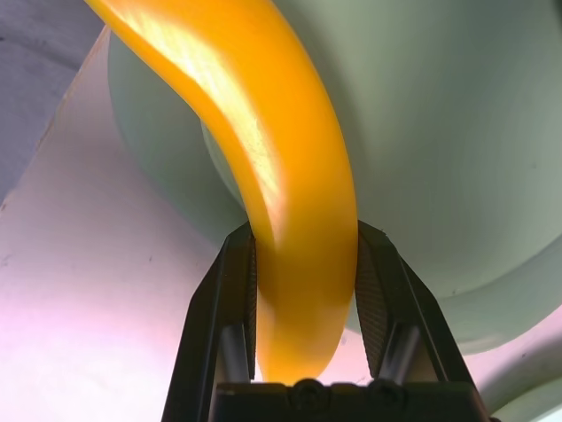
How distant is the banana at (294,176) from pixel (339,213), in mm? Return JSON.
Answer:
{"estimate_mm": 18}
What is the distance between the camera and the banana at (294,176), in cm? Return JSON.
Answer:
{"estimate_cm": 9.7}
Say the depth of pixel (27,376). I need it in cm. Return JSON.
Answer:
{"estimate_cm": 14.3}
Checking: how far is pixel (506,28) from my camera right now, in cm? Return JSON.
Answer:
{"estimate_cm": 11.7}
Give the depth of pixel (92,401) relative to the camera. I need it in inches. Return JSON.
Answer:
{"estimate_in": 5.8}
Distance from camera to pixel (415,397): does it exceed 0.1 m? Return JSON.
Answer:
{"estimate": false}
